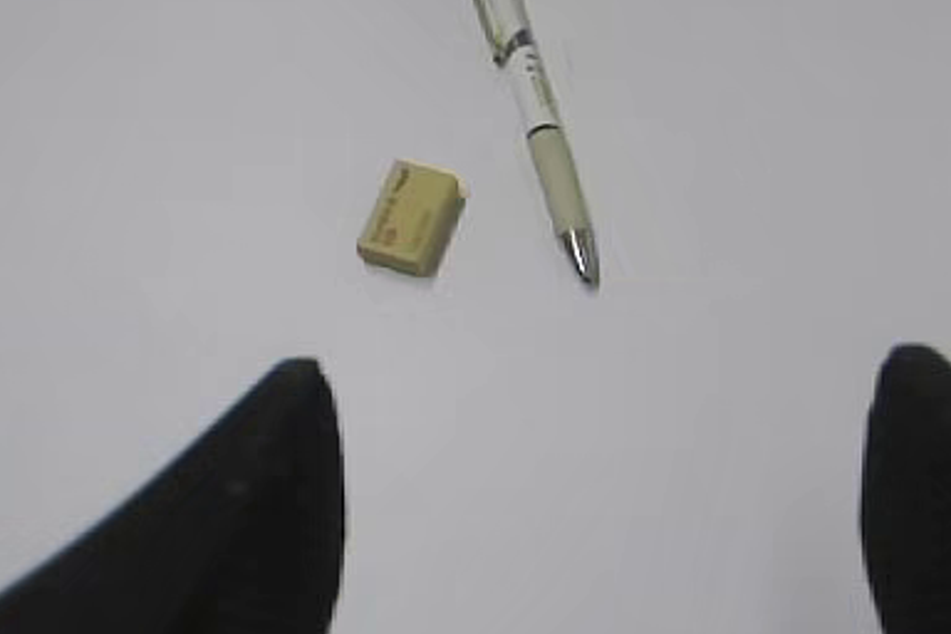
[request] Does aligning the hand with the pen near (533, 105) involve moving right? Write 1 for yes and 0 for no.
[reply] 0
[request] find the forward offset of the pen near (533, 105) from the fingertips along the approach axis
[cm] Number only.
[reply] 27.2
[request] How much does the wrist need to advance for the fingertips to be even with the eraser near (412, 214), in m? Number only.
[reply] 0.236
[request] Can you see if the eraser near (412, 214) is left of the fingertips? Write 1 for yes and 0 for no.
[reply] 1
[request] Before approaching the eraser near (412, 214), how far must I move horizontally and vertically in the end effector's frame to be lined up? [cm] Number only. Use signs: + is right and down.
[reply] (-5.5, 8.6)
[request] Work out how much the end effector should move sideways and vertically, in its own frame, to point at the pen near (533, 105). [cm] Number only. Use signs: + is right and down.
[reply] (-1.9, 6.4)
